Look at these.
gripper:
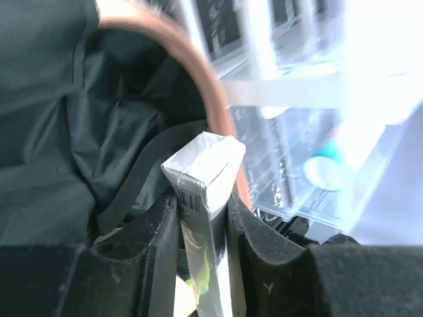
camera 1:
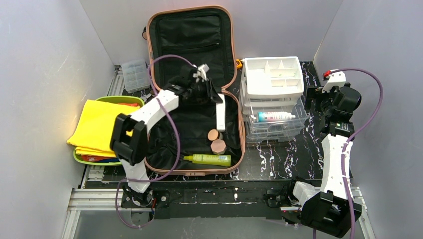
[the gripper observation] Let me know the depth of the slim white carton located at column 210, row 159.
123mm
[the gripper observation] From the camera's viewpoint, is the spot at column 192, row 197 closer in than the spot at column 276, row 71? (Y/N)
Y
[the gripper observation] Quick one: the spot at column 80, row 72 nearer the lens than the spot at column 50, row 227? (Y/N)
Y
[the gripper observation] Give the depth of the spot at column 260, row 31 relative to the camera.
199mm
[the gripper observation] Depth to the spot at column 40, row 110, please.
202mm
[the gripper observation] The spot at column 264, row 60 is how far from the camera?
209mm
